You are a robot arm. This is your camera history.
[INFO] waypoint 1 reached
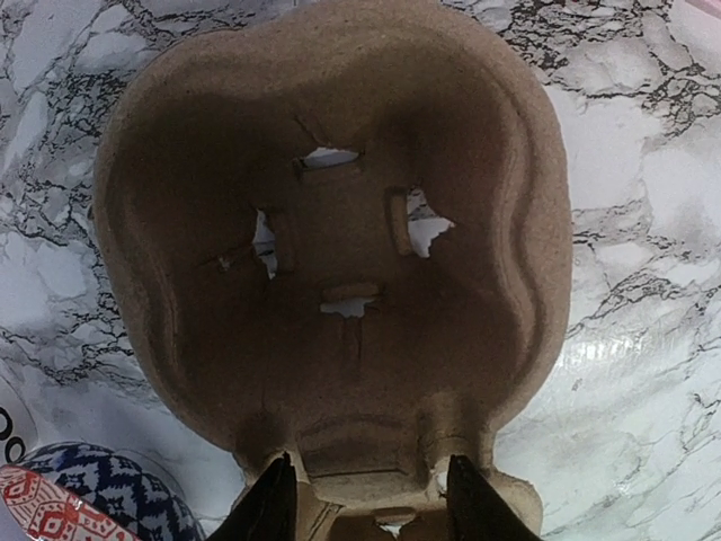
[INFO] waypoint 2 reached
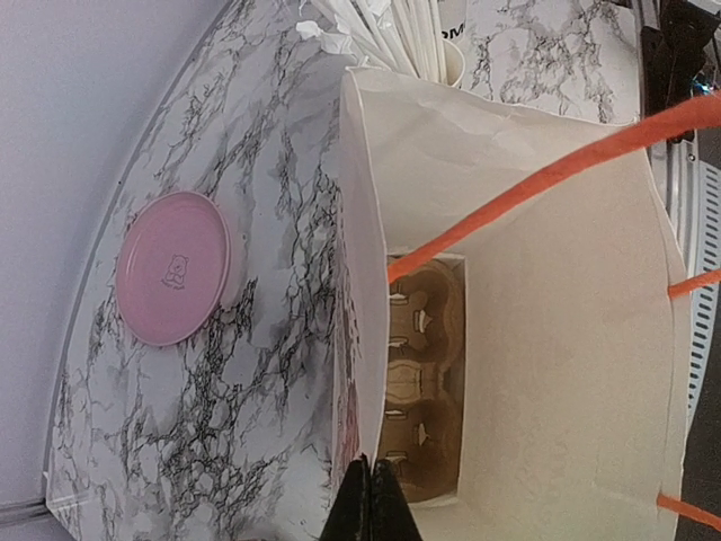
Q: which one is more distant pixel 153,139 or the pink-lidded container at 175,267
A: pixel 153,139
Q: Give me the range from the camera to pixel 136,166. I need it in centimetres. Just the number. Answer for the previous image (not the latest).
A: 7.1
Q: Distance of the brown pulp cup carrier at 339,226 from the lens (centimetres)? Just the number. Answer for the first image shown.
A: 11.2
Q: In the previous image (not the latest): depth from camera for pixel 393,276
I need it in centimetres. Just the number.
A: 11.6
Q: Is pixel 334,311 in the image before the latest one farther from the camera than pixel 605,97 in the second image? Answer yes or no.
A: No
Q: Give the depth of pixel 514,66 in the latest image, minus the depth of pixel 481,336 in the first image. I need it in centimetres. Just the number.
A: 31.6
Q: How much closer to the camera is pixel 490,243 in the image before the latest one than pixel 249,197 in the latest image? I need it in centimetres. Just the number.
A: 37.2
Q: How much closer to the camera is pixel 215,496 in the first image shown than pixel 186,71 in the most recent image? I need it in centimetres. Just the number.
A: 39.1
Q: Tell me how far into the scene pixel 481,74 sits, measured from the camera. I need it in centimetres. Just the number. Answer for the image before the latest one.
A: 6.2
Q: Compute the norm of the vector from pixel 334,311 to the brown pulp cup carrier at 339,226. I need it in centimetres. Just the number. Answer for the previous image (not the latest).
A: 2.7
